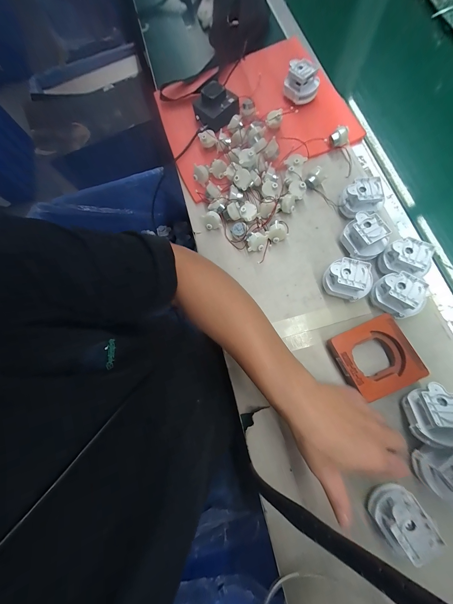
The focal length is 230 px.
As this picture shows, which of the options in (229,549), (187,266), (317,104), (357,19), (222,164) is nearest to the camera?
(187,266)

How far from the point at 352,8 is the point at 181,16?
2.387ft

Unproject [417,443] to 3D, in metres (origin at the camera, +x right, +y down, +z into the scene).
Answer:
(0.269, 0.198, 0.321)

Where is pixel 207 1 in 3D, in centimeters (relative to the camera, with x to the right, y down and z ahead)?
(-5.4, -86.4, 65.5)

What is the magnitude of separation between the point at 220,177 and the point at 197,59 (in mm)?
703

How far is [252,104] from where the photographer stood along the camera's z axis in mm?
480

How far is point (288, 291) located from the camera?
0.404 m

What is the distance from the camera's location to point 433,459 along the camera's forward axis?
0.296 m

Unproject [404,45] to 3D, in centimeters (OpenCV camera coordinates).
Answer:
(54.7, -79.1, 70.2)

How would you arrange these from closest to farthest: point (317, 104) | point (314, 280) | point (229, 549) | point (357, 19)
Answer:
point (314, 280) < point (317, 104) < point (229, 549) < point (357, 19)

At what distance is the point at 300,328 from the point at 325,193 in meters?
0.274

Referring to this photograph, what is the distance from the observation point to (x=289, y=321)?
39.0 cm

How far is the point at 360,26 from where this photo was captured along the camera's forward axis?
0.953 metres

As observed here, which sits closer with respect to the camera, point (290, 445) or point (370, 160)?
point (290, 445)

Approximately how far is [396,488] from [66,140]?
119.2 cm

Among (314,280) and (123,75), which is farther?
(123,75)

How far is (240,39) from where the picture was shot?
0.549 metres

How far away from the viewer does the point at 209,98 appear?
0.478m

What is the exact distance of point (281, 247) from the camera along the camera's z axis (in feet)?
1.383

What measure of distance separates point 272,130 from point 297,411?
52.6cm

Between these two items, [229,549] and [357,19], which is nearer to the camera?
[229,549]

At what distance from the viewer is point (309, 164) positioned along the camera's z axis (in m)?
0.466

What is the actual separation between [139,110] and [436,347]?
1.151 metres
